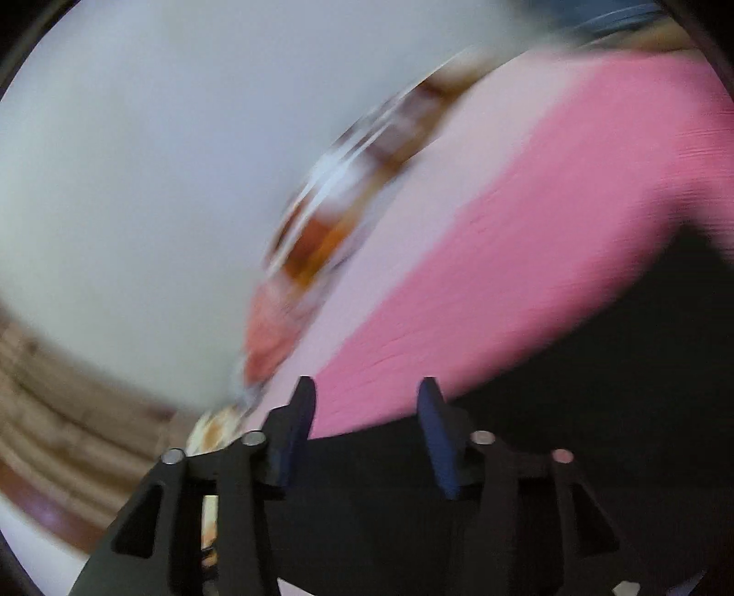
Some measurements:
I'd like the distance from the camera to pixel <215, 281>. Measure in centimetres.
70 cm
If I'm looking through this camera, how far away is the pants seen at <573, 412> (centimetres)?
12 cm
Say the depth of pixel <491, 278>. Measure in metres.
0.22 m
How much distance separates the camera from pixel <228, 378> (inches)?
40 in
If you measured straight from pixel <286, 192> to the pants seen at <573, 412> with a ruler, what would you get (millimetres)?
623 mm
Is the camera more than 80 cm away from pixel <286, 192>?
no
